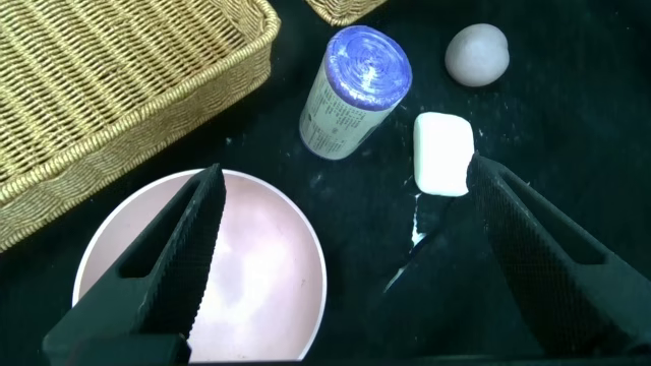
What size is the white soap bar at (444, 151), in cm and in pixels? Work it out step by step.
Real span ≈ 8.7 cm
Edges: (444, 114), (444, 195)
Span in the image = 195 - 114 = 81 px
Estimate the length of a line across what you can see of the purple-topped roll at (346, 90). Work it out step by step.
Real span ≈ 5.7 cm
Edges: (320, 69), (382, 119)
Span in the image = sqrt((382 - 320)^2 + (119 - 69)^2) = 80 px
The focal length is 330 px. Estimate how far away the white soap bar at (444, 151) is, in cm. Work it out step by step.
Depth = focal length * real span / span in the image = 330 * 8.7 / 81 = 35.4 cm
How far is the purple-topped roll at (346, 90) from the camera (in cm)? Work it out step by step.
Depth = focal length * real span / span in the image = 330 * 5.7 / 80 = 23.5 cm
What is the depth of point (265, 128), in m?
0.317
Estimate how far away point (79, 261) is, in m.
0.253
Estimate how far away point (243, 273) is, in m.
0.274
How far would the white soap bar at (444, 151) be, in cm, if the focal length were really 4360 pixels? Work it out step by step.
Depth = focal length * real span / span in the image = 4360 * 8.7 / 81 = 468.3 cm
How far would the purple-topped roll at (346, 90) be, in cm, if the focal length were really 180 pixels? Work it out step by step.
Depth = focal length * real span / span in the image = 180 * 5.7 / 80 = 12.8 cm
